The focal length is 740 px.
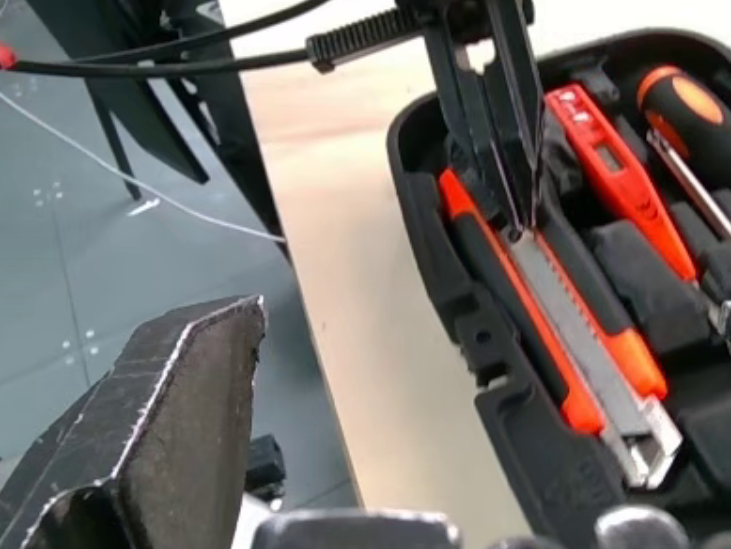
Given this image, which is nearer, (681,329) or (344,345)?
(681,329)

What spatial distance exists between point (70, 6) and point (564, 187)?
3.421 ft

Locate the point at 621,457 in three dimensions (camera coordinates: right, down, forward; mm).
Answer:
(66, 47, 186)

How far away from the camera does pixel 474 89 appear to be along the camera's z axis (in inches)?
9.04

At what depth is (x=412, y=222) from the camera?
0.813 feet

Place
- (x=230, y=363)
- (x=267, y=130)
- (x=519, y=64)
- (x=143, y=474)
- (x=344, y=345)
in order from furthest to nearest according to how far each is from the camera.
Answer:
(x=267, y=130), (x=344, y=345), (x=519, y=64), (x=230, y=363), (x=143, y=474)

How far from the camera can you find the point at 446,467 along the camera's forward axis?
21.7cm

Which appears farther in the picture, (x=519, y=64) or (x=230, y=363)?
(x=519, y=64)

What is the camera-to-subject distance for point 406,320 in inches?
10.11

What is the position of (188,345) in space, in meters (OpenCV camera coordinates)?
(-0.018, 0.007, 0.078)

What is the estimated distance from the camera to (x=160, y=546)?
0.066 m

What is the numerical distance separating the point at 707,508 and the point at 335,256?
15.8 centimetres

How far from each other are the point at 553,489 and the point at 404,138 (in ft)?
0.485

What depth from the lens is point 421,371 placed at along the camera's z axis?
9.52 inches

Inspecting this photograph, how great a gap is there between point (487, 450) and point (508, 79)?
0.363 ft

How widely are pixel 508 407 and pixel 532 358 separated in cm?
2.2

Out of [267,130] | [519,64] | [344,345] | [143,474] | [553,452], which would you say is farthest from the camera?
[267,130]

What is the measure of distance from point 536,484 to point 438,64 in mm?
129

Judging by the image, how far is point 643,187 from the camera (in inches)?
9.63

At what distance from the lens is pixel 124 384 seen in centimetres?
7.1

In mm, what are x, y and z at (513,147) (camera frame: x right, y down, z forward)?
(46, -39, 229)

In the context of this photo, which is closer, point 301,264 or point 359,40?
point 359,40

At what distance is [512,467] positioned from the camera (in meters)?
0.185
